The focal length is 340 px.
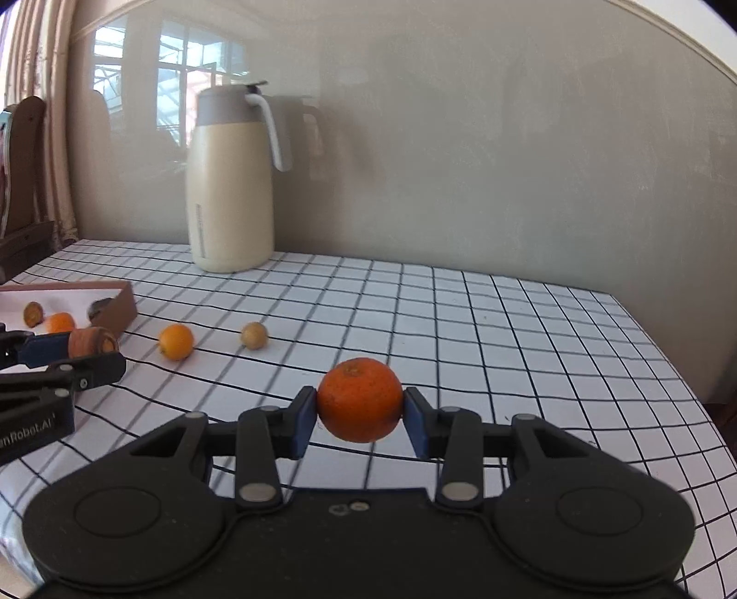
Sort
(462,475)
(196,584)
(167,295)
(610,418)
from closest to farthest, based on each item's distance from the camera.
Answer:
(196,584) < (462,475) < (610,418) < (167,295)

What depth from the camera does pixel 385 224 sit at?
1.806 feet

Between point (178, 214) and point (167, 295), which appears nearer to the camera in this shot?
point (167, 295)

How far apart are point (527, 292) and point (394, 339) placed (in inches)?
10.17

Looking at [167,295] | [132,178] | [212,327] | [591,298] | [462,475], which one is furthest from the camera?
[132,178]

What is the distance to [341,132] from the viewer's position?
1.614 ft

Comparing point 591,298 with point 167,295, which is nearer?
point 167,295

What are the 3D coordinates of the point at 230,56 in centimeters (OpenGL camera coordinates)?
(-22.6, 45.0, -44.8)

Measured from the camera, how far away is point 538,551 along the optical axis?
1.52 inches

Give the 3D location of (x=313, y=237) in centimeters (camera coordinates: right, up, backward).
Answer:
(-7.9, 13.1, -58.2)

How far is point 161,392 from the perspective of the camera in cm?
26.3

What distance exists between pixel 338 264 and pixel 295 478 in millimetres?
371

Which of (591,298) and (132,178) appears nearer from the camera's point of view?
(591,298)

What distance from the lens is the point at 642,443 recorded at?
0.216m

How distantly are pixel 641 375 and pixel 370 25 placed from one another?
61.9 centimetres

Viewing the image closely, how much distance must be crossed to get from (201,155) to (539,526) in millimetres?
506

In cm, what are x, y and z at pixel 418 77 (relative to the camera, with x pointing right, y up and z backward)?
(9.1, 35.8, -43.0)

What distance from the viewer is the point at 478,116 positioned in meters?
0.442

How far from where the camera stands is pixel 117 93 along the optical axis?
0.493 metres

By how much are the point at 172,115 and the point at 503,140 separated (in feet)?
1.955

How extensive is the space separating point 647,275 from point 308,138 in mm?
670

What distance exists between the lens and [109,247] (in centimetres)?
57.5

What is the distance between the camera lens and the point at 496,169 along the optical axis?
47.5 centimetres
